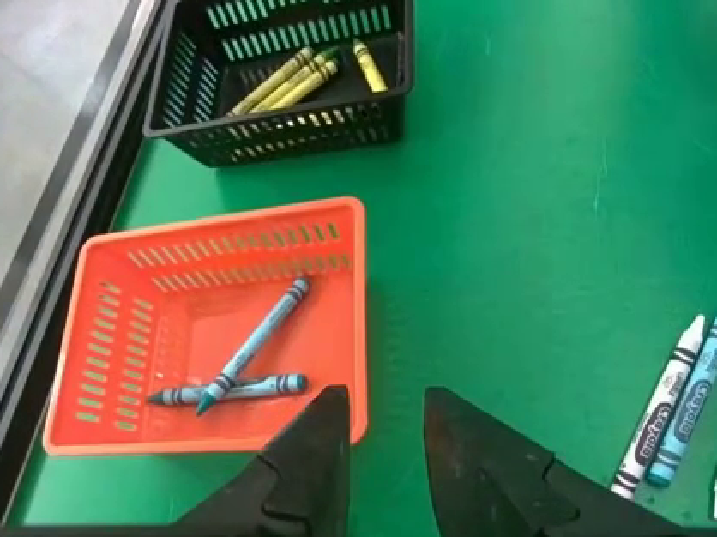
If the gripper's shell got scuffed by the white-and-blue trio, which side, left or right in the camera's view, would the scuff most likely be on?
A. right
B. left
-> A.
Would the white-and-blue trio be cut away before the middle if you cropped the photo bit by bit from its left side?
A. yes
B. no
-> B.
